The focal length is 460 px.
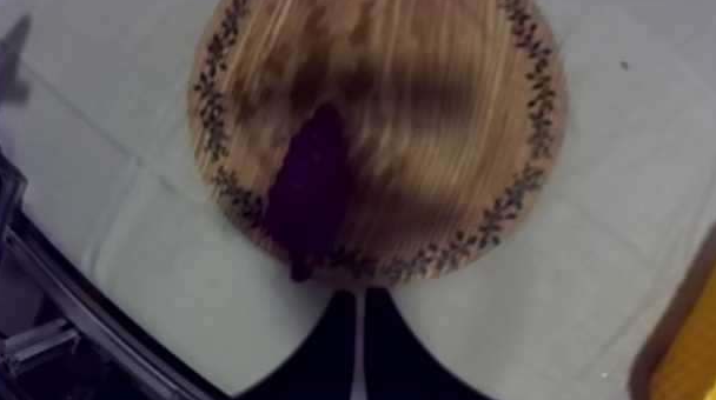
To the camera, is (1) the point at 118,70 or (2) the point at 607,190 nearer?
(2) the point at 607,190

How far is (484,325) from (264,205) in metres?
0.20

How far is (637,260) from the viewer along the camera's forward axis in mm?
336

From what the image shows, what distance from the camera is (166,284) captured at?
0.38 meters

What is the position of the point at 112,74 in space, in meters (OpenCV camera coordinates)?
(-0.236, -0.119, 0.381)

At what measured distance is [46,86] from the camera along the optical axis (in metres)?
0.39

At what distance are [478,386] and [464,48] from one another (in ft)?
0.91

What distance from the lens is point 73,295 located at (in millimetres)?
392

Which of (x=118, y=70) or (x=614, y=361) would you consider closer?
(x=614, y=361)

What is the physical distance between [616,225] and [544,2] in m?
0.20

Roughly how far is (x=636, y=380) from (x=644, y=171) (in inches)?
7.51

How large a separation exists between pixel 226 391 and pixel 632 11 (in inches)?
19.79

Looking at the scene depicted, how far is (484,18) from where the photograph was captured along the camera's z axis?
1.110 ft

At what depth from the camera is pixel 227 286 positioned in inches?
14.59

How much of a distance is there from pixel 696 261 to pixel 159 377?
1.674 feet

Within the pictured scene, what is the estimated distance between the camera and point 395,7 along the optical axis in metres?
0.35

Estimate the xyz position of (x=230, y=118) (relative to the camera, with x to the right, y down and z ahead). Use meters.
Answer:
(-0.105, -0.067, 0.363)

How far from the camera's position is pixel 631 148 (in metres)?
0.34

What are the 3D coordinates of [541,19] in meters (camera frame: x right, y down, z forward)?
(0.147, -0.147, 0.329)

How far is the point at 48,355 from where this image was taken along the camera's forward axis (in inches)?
14.73
